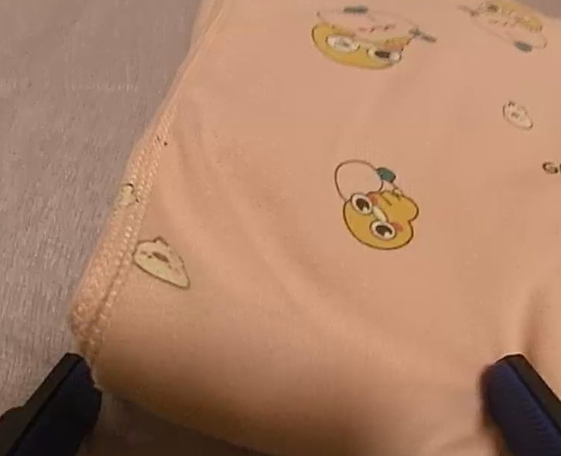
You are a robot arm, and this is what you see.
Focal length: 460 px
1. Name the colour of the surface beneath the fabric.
grey
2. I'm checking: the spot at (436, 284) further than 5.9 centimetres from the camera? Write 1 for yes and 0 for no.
1
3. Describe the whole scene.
A soft peach fabric item with a stitched edge lies on a grey surface and fills most of the view. It is printed with yellow cartoon faces and smaller pale characters. Two dark gripper fingers reach in from the bottom corners.
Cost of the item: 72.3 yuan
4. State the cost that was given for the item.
The cost given is 72.3 yuan.
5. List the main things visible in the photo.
printed fabric item, grey surface, two gripper fingers
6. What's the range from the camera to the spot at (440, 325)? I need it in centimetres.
10.4
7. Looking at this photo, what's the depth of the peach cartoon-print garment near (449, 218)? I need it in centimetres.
11.9
